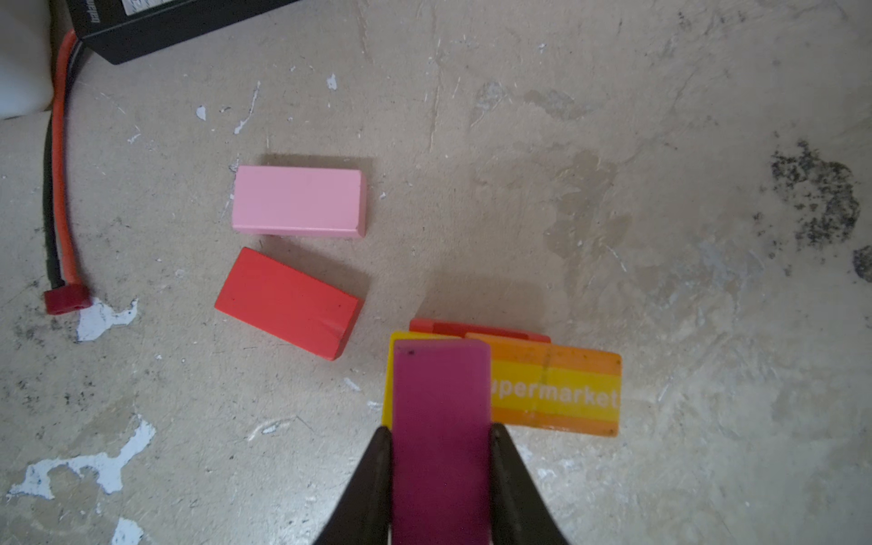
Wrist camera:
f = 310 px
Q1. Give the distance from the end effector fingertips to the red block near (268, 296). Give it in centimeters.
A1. approx 9.9cm

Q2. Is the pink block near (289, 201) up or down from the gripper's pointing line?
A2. Move up.

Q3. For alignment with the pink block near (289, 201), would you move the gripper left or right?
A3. From what I can see, left.

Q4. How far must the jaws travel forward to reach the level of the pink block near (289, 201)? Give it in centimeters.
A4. 8.5cm in the pointing direction.

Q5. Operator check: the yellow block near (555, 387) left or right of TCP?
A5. From what I can see, right.

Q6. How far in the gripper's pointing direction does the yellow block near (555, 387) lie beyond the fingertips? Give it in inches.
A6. Around 0.8in to go.

